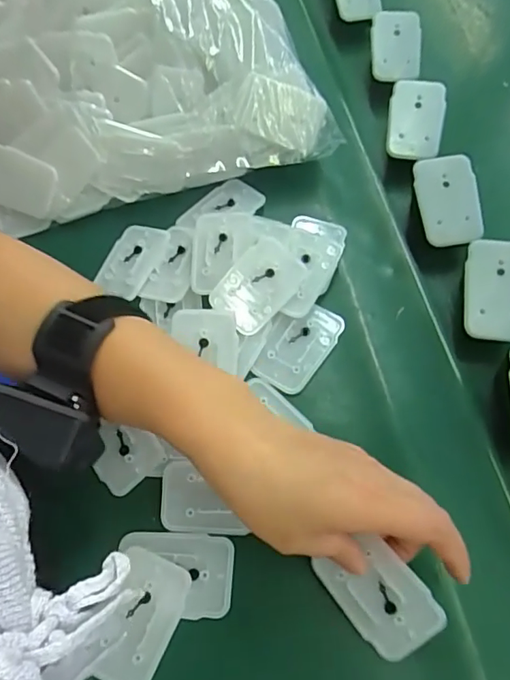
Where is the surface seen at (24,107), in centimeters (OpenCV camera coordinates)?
(-18.2, -18.3, 40.7)

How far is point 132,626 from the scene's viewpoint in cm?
27.8

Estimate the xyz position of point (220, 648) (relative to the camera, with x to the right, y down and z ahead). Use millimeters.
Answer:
(-20, 176, 283)

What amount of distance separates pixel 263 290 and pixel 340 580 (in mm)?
191

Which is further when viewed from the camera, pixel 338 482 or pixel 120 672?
pixel 120 672

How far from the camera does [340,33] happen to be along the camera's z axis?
0.49m

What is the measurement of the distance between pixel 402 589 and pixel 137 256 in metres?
0.29

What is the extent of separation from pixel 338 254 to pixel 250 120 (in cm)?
12.0

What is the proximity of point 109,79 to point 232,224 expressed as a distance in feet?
0.50

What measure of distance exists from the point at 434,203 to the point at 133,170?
0.23 metres

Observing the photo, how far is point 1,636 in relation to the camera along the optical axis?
0.16 meters

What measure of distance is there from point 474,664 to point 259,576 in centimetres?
12.4

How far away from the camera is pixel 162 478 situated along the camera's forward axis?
1.049 feet

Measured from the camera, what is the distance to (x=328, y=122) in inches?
15.46

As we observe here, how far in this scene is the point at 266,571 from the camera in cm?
29.5

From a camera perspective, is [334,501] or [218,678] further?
[218,678]

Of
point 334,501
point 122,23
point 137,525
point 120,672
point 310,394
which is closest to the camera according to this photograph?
point 334,501

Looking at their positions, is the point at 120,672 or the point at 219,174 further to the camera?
the point at 219,174

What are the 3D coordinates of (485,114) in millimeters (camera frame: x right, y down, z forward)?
(478, -468, 1064)

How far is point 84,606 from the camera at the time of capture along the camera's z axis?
183mm

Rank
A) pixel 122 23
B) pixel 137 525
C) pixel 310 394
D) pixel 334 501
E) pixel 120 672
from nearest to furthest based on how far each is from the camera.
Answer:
pixel 334 501
pixel 120 672
pixel 137 525
pixel 310 394
pixel 122 23

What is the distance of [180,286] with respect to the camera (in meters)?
0.37

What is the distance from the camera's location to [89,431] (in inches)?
10.16
